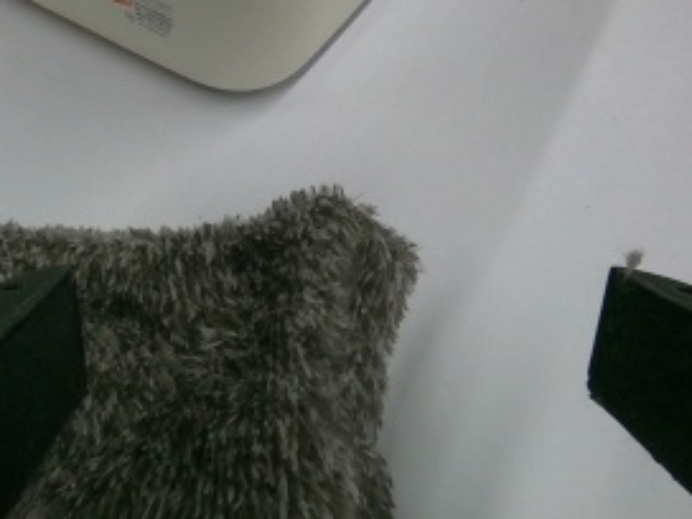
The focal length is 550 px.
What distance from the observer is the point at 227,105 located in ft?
0.68

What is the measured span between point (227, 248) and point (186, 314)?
0.061 ft

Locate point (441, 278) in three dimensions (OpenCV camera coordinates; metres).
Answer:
(0.030, 0.006, 0.184)

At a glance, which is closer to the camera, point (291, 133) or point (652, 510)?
point (652, 510)

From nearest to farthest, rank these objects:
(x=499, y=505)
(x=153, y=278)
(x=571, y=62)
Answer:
(x=153, y=278) → (x=499, y=505) → (x=571, y=62)

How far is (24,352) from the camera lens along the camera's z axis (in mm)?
70

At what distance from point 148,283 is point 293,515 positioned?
0.205ft

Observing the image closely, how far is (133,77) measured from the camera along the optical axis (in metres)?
0.21

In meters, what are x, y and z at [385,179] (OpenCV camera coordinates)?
(0.013, -0.029, 0.200)

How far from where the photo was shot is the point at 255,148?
0.20 meters

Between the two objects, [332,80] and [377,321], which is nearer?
[377,321]

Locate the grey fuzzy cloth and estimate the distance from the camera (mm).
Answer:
(217, 377), 121 mm

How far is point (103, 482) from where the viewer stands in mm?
102

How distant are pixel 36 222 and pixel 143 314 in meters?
0.07

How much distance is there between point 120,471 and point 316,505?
0.04 metres

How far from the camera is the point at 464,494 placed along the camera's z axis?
0.502 ft

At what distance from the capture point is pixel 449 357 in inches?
6.76

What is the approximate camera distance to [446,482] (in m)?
0.15
